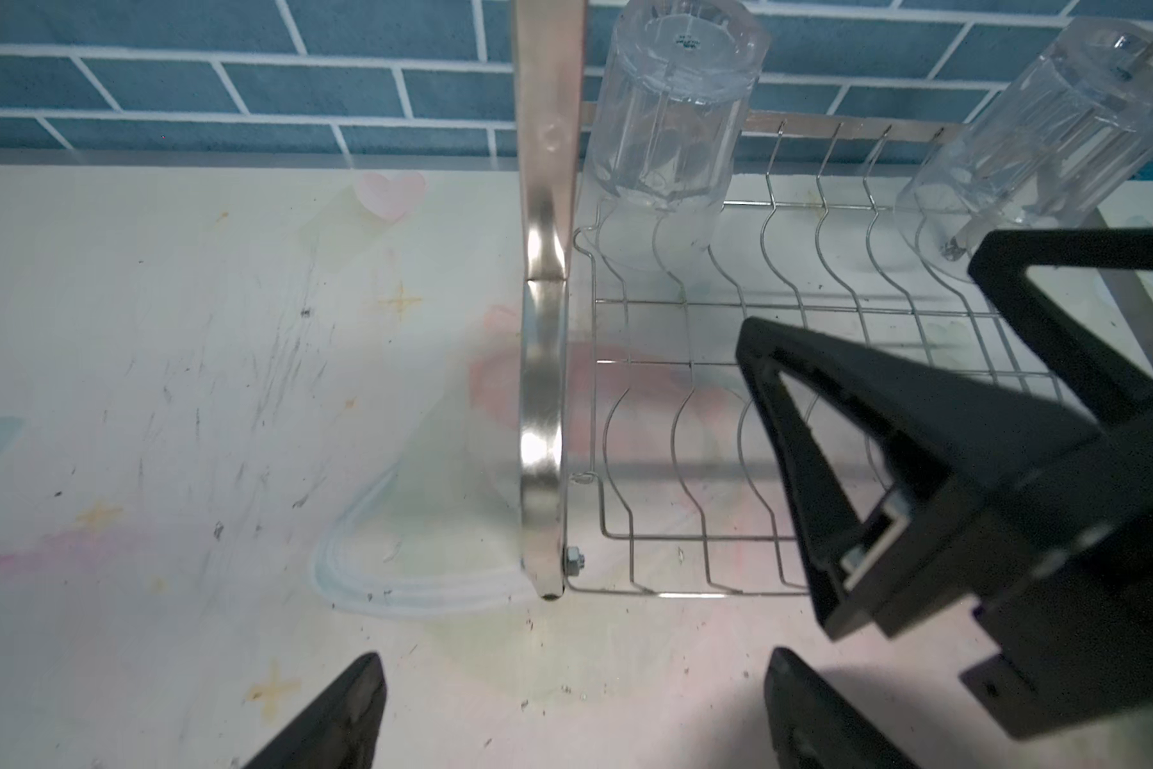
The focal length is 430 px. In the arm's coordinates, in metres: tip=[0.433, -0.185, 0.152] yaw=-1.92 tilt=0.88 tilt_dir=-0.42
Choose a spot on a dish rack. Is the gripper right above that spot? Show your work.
Dish rack: at (654, 511)
Going straight down, the gripper lands at: (545, 642)
Offset right in the image: about 0.063 m
Offset up in the image: about 0.063 m
Image right, in the arm's axes = (cos(yaw), sin(yaw)) = (cos(-1.92), sin(-1.92)) = (-0.342, -0.940)
Image up, in the arm's axes = (-sin(yaw), cos(yaw)) = (0.940, -0.342)
Move = offset right * image right + offset up * image up = 0.063 * (-0.342, -0.940) + 0.063 * (0.940, -0.342) = (0.038, -0.081) m
New position = tip + move = (0.433, -0.185) + (0.038, -0.081) = (0.471, -0.266) m
Length of the move = sqrt(0.038^2 + (-0.081)^2) = 0.089 m
Lined up (within 0.02 m)? 0.089 >= 0.02, so no
